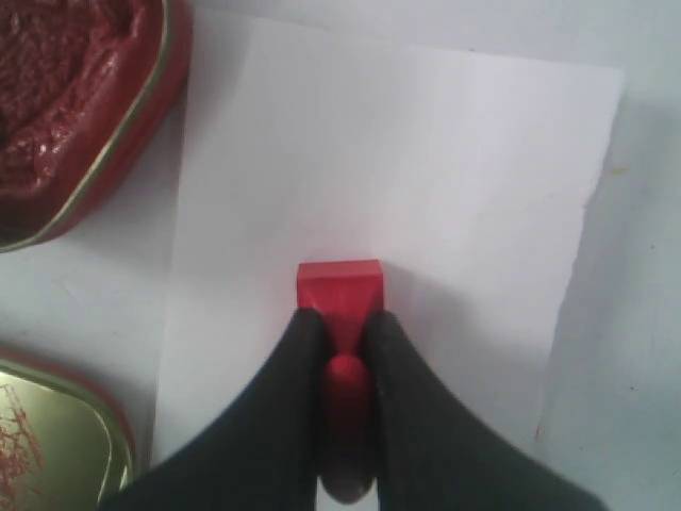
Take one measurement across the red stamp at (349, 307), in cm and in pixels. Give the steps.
Physical size ~ 1.9 cm
Endpoints: (298, 307), (382, 307)
Size in pixels = 382 - 298 = 84 px
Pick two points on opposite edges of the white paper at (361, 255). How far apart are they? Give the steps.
Physical size ~ 9.9 cm
Endpoints: (174, 236), (569, 278)
Size in pixels = sqrt((569 - 174)**2 + (278 - 236)**2) = 397 px
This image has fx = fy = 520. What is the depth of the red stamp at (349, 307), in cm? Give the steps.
Distance = focal length * physical size / size in pixels = 520 * 1.9 / 84 = 11.8 cm
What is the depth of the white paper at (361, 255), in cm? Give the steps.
Distance = focal length * physical size / size in pixels = 520 * 9.9 / 397 = 13.0 cm
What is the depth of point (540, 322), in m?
0.14
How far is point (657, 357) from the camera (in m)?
0.14
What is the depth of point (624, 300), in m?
0.14
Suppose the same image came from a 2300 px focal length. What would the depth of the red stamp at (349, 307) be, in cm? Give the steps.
Distance = focal length * physical size / size in pixels = 2300 * 1.9 / 84 = 52.0 cm
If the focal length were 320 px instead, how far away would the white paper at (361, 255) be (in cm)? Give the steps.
Distance = focal length * physical size / size in pixels = 320 * 9.9 / 397 = 8.0 cm
